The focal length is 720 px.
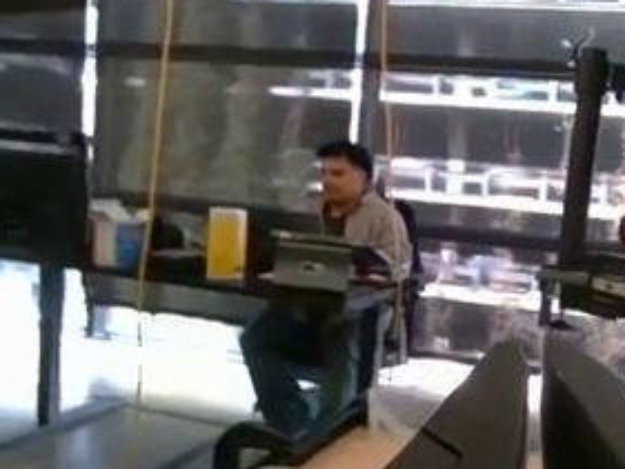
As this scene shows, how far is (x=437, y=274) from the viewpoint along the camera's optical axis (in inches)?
135.19

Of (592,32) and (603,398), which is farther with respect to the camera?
(592,32)

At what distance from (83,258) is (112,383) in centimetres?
128.5

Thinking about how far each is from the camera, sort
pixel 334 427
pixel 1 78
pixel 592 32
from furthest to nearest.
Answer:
pixel 1 78, pixel 592 32, pixel 334 427

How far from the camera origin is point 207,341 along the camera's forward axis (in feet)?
11.931

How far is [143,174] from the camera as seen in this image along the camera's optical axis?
13.015 feet

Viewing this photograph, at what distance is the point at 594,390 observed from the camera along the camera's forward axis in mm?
81

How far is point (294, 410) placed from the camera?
2.382m

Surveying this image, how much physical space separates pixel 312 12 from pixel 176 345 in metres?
1.758

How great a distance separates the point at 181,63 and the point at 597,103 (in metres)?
2.970

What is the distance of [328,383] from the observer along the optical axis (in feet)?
7.621

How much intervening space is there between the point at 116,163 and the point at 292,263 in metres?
2.125

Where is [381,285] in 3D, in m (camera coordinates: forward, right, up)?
(2.249, 0.219, -0.159)

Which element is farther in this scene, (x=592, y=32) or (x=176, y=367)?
(x=176, y=367)

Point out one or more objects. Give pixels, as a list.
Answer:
- seated person (379, 232)

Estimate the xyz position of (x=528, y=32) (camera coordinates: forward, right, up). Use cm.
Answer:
(324.5, 99.8, 94.6)

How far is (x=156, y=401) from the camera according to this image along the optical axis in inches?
134.15

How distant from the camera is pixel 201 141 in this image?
12.628ft
